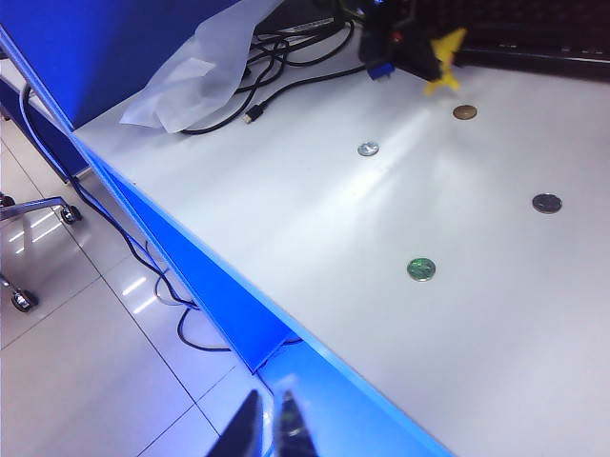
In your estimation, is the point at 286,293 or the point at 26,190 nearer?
the point at 286,293

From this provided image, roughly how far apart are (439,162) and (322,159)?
0.337 ft

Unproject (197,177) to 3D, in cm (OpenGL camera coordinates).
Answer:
(-10.9, 4.8, -41.8)

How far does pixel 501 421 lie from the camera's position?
0.740ft

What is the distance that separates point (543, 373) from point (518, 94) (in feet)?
0.867

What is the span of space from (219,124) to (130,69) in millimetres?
170

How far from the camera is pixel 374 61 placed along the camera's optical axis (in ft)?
0.967

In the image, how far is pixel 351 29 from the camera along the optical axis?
1.781 ft

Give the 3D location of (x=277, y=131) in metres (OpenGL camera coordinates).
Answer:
(-0.033, 0.097, -0.440)

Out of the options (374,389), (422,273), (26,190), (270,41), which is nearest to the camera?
(374,389)

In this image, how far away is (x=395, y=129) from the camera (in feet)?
1.318

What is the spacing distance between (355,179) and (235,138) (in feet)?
0.488

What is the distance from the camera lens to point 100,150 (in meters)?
0.488

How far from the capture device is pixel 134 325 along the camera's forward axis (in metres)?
1.264

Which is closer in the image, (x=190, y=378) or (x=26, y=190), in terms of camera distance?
(x=190, y=378)

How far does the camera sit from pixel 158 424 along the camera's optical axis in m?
1.045

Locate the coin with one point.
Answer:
(464, 111)

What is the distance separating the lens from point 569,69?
38.9 cm
